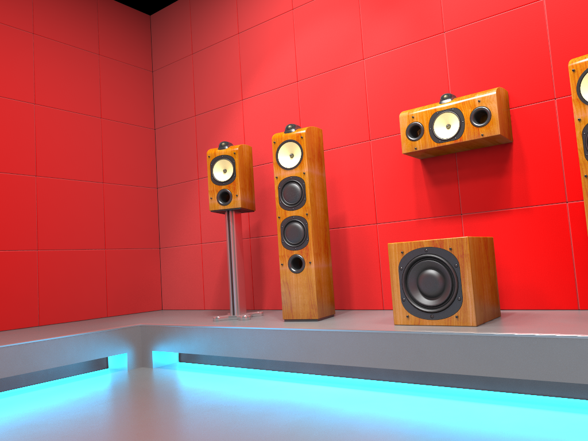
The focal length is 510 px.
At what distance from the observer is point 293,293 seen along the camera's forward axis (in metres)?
2.65

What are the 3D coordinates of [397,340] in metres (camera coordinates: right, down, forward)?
(0.41, 0.48, 2.03)

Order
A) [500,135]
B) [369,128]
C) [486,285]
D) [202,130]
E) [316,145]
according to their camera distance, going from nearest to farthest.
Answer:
[486,285]
[500,135]
[316,145]
[369,128]
[202,130]

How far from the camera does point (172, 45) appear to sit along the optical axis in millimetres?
4170

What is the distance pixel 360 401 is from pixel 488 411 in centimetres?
47

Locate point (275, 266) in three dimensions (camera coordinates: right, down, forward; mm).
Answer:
(-122, 308, 3435)

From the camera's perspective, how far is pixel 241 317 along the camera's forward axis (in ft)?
9.46

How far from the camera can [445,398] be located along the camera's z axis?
6.32 ft

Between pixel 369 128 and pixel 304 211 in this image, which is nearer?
pixel 304 211

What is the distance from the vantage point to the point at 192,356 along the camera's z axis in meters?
3.04

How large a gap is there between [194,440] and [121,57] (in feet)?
11.0

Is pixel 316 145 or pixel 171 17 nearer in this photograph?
pixel 316 145

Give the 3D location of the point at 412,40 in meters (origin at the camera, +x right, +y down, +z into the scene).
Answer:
(0.67, -1.02, 2.89)

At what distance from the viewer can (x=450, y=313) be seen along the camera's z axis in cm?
208

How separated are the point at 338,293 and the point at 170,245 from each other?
1.61 metres

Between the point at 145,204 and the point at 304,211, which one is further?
the point at 145,204

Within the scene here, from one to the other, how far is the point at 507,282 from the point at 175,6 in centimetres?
331

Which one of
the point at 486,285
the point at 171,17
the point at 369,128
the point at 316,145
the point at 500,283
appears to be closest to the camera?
the point at 486,285

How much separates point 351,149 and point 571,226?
4.20 ft

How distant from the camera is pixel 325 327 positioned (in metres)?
2.33

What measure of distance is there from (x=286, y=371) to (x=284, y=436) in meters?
0.99

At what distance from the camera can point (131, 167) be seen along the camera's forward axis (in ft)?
13.3

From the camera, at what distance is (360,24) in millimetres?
3097
